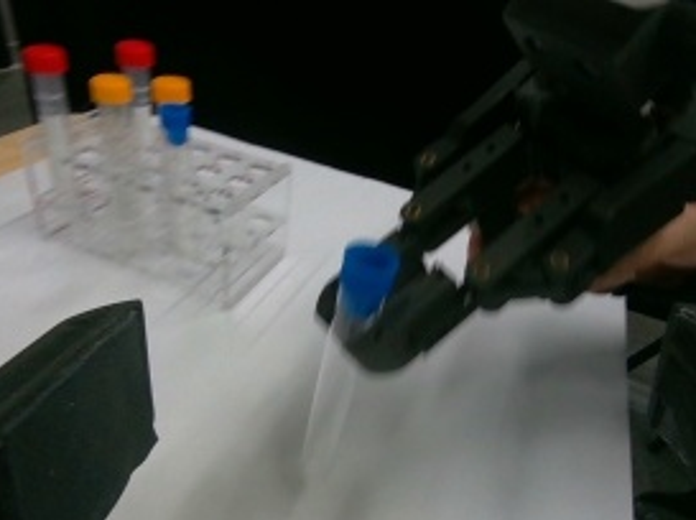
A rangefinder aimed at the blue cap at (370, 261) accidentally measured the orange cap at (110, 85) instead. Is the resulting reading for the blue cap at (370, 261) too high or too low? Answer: too high
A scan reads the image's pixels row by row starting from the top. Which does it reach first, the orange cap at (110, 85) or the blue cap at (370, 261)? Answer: the orange cap
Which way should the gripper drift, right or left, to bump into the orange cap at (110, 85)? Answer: left
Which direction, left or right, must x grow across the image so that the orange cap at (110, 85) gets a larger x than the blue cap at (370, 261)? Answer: left
